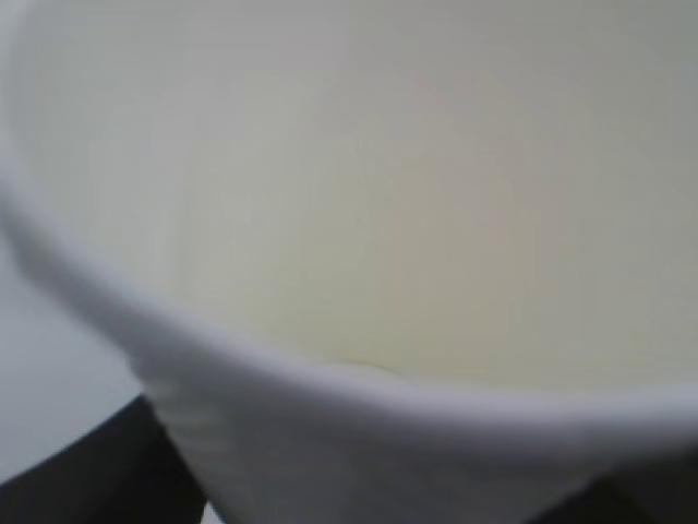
- Could you estimate how far the spot at (x=172, y=509) is from the camera? Round it. Write numbers in words.
- three inches
- I'm checking: the spot at (x=629, y=488) further than 6 inches from the camera?
- no
- Is it the case that the spot at (x=35, y=481) lies farther from the camera than the spot at (x=98, y=381)?
- no
- how far the spot at (x=596, y=504) from the spot at (x=35, y=481)
Round it. Write numbers in words.
- three inches
- Guess how far the spot at (x=82, y=485) is from the lens. Round it. Write numbers in words.
- three inches
